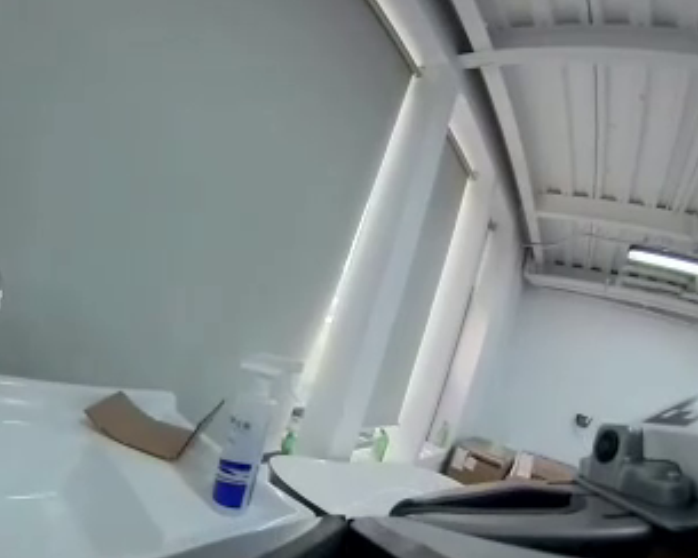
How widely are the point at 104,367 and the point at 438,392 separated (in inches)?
83.90

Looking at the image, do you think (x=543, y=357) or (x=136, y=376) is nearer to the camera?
(x=136, y=376)

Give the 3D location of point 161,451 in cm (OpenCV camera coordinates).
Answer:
(-34.3, 30.0, 52.1)

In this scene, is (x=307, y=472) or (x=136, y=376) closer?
(x=136, y=376)

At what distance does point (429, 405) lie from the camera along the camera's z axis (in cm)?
229.1

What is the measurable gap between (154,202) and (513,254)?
3.496m

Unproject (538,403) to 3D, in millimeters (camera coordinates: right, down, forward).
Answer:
(2375, 1460, 3754)

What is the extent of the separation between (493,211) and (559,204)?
26.29 inches

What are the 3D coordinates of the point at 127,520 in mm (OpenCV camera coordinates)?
(-279, 285, 311)

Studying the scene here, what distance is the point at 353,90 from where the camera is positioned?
1482 mm

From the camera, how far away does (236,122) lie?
1.055 m

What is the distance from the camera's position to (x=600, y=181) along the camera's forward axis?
266.1 cm

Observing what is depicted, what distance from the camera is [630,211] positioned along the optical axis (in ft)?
8.923

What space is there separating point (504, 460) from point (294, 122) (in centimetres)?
289.6

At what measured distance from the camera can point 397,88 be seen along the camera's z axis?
1.755 meters

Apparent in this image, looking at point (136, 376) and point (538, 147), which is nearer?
point (136, 376)

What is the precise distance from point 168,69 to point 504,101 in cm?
195.1

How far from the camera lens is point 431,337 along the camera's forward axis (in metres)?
2.445

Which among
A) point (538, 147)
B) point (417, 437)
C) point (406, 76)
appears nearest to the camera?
point (406, 76)

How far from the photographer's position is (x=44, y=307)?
659mm

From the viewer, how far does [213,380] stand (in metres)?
1.100

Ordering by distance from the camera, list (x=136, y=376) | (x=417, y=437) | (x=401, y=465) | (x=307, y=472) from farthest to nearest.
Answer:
(x=417, y=437) > (x=401, y=465) > (x=307, y=472) > (x=136, y=376)

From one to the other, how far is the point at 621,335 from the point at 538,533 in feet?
15.934
